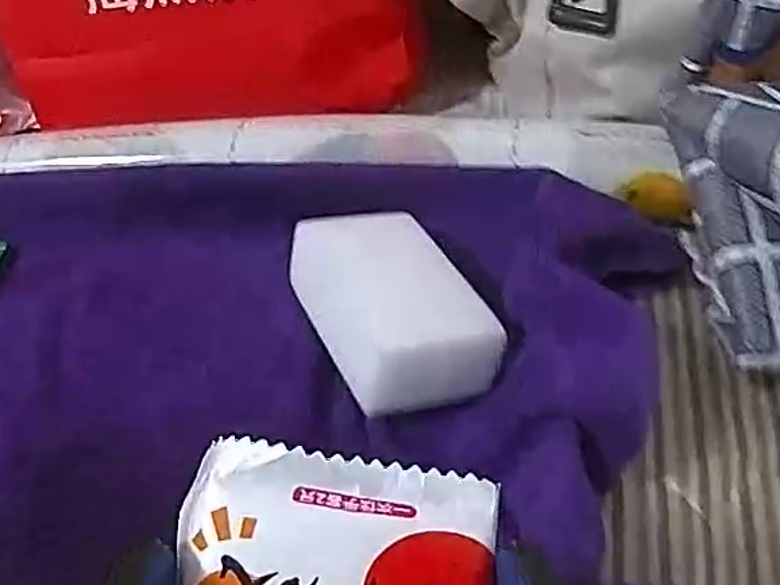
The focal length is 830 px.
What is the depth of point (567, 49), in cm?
35.8
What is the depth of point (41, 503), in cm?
28.9
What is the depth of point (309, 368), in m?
0.306
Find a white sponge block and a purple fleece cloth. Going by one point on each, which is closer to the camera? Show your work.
White sponge block: at (410, 335), depth ≈ 27.1 cm
Purple fleece cloth: at (141, 323), depth ≈ 34.1 cm
Compare the depths: 27.1 < 34.1
Answer: white sponge block
